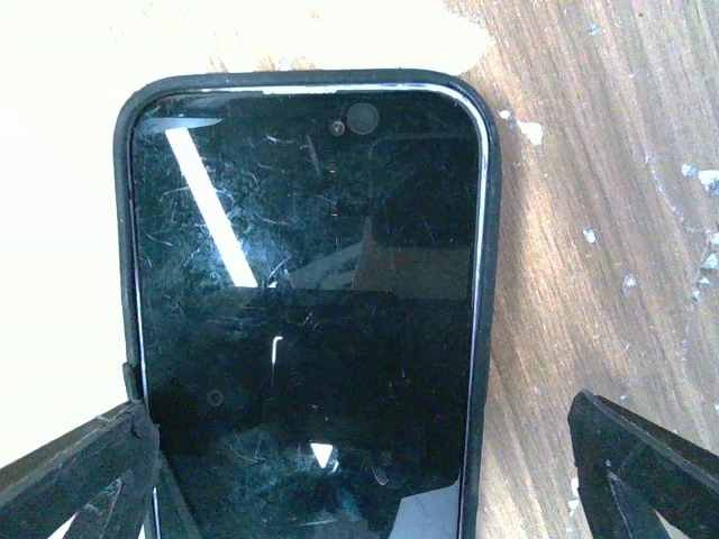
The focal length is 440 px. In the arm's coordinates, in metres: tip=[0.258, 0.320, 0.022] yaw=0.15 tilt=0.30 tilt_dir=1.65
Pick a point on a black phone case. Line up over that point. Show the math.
Black phone case: at (188, 83)
Going straight down, the gripper lands at: (363, 412)
Gap right in the picture ≈ -0.035 m
Gap up in the picture ≈ 0.071 m
Picture right, in the arm's axes = (cos(yaw), sin(yaw)) = (cos(0.15), sin(0.15)) = (0.989, 0.149)
Picture up, in the arm's axes = (-sin(yaw), cos(yaw)) = (-0.149, 0.989)
Move = gap right * picture right + gap up * picture up = -0.035 * (0.989, 0.149) + 0.071 * (-0.149, 0.989) = (-0.045, 0.065) m
Target = tip + move = (0.258, 0.320) + (-0.045, 0.065) = (0.213, 0.385) m
Distance to move = sqrt((-0.045)^2 + 0.065^2) = 0.079 m
Already lined up (within 0.02 m)? 0.079 >= 0.02, so no
